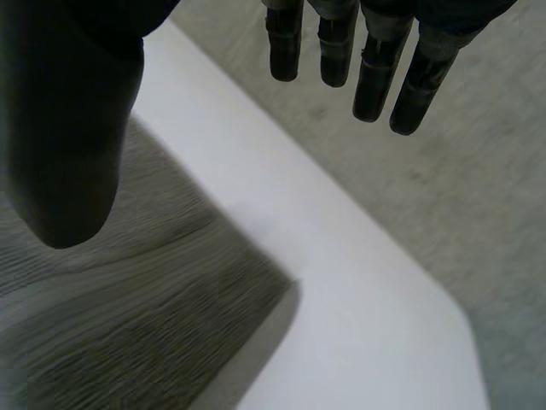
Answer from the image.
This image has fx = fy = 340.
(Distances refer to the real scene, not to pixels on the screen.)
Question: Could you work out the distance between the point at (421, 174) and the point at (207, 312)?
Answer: Around 45.6 cm.

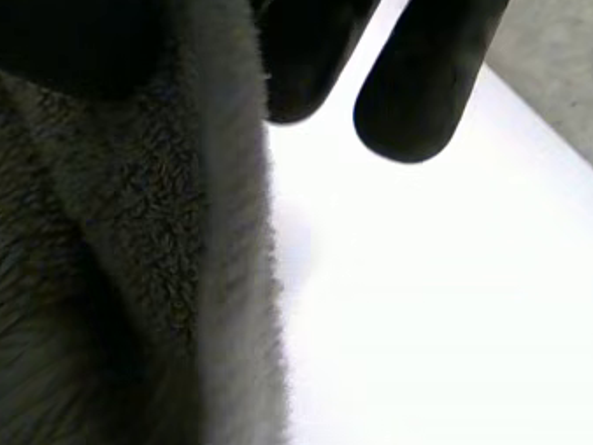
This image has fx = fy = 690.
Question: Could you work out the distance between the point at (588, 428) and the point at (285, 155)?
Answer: Around 19.3 cm.

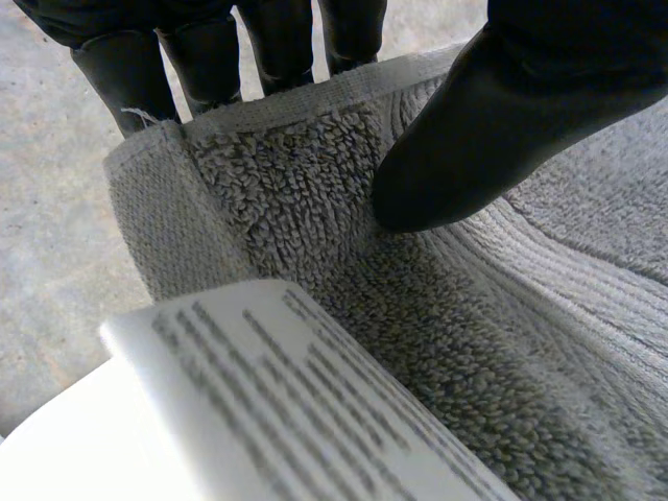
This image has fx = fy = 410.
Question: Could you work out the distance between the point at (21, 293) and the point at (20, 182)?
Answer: Around 13.9 cm.

